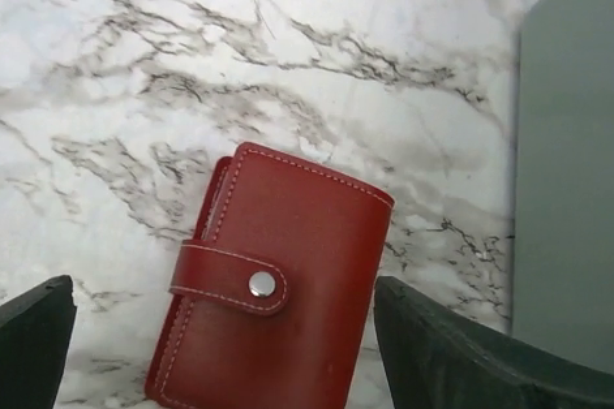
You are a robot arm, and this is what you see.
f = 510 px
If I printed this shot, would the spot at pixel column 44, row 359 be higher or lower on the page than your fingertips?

Lower

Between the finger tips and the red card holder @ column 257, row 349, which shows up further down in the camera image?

The red card holder @ column 257, row 349

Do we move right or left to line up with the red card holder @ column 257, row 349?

Right

